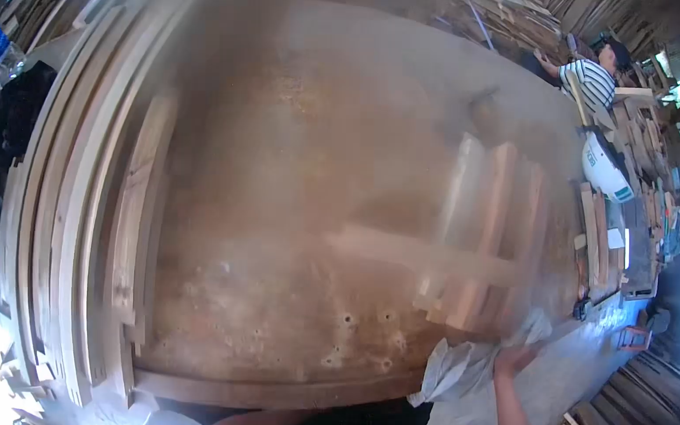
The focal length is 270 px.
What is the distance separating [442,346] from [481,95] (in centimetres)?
50.7

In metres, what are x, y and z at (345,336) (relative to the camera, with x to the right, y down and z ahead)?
(0.008, 0.183, 0.371)

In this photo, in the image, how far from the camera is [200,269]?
1.109 feet

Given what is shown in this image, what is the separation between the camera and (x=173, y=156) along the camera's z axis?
1.115ft

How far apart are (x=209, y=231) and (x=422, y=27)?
0.581 meters

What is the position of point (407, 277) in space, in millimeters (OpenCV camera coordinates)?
(102, 96, 390)

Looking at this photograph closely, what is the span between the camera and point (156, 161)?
28.5cm

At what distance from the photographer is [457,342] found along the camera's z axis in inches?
16.09

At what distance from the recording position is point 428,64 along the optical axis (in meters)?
0.464

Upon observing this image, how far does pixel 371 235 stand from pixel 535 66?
1820 millimetres

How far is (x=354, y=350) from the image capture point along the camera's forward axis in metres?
0.370

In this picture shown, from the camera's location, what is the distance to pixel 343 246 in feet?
1.273

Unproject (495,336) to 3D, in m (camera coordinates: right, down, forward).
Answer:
(0.285, 0.225, 0.399)

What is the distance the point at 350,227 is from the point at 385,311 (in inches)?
5.55

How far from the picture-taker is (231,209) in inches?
14.28

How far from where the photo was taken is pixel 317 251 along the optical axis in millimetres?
383

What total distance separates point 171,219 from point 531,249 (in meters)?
0.612
